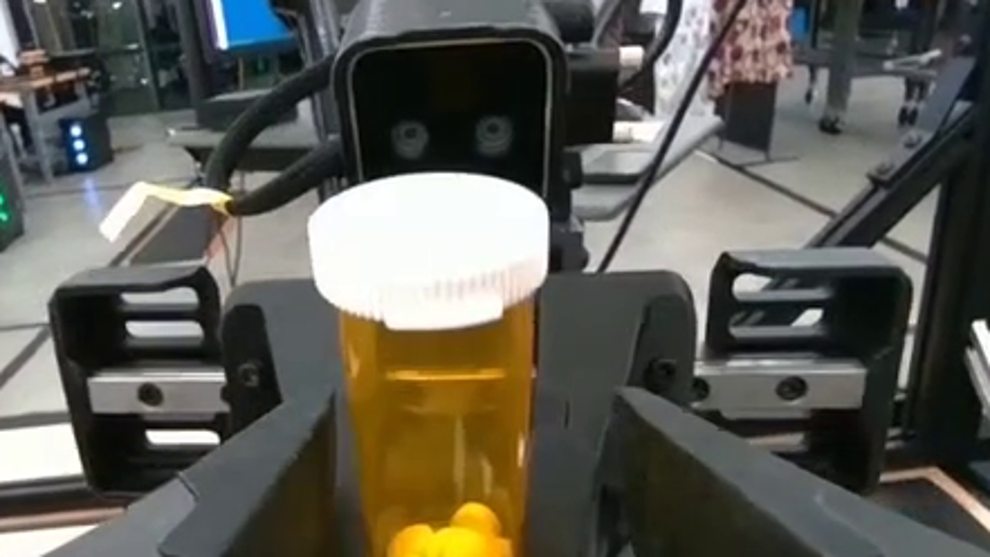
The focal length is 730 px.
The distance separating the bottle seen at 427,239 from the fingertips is 38 mm.
